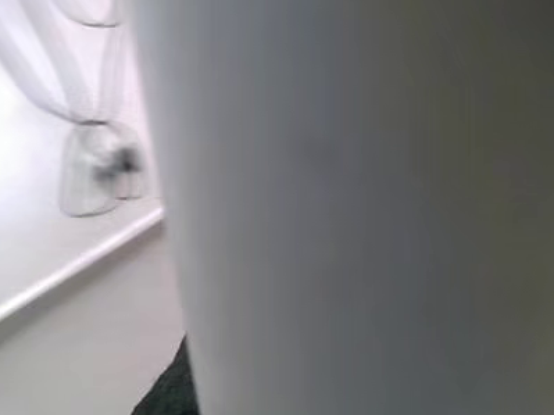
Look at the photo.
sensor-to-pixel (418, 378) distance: 5.1 cm
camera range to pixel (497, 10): 4.0 cm
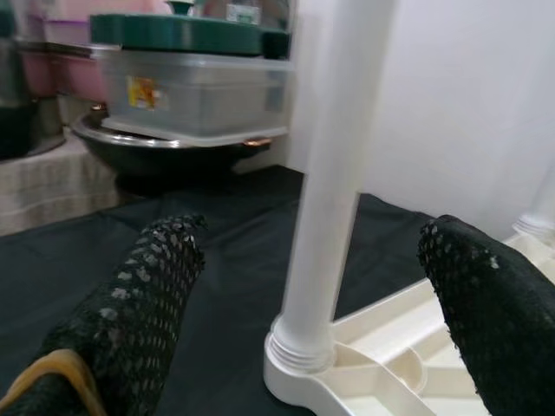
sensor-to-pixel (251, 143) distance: 59.5 cm
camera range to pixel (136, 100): 59.2 cm
